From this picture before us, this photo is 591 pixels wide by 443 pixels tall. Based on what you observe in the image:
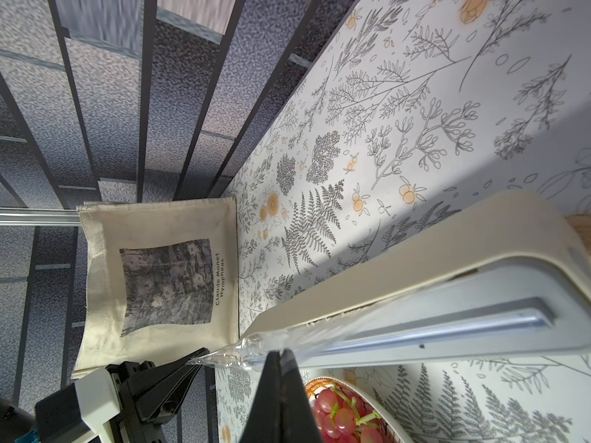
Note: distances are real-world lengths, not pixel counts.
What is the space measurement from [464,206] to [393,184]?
0.206 ft

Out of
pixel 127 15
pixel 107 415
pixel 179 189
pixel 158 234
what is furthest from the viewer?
pixel 179 189

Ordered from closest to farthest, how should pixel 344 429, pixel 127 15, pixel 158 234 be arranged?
1. pixel 344 429
2. pixel 127 15
3. pixel 158 234

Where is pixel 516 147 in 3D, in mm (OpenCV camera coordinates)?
(144, -45, 175)

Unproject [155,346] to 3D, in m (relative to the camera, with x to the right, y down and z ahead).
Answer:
(-0.277, 0.229, 0.466)

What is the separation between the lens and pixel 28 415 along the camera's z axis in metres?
0.210

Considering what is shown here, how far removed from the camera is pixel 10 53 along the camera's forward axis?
290mm

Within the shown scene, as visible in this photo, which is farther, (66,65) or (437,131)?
(66,65)

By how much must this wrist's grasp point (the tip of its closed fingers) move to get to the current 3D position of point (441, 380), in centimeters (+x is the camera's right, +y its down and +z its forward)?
(12.2, 6.7, 11.2)

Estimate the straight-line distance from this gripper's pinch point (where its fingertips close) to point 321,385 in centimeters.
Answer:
21.5

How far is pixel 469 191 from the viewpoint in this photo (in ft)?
0.642

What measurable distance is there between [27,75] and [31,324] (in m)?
0.584

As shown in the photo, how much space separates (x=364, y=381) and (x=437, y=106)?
0.255 m

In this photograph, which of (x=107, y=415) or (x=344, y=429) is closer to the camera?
(x=107, y=415)

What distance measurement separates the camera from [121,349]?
0.422 m

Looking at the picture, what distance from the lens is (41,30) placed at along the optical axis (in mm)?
276

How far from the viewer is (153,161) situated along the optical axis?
1.783 ft

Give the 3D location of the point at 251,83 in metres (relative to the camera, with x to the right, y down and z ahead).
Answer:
(-0.074, -0.215, 0.410)

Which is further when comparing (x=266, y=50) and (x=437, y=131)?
(x=266, y=50)

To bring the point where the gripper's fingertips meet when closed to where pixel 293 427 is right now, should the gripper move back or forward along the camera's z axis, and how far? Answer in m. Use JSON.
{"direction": "back", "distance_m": 0.034}

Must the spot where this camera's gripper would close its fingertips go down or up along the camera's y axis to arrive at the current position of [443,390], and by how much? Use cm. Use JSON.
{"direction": "down", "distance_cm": 7.3}

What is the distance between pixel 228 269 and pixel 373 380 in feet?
1.243

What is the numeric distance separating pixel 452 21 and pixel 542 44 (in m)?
0.069

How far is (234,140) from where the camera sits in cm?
53.1

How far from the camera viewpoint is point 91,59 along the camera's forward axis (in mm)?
318

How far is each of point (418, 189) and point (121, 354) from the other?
53.6cm

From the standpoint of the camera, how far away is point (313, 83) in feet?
1.165
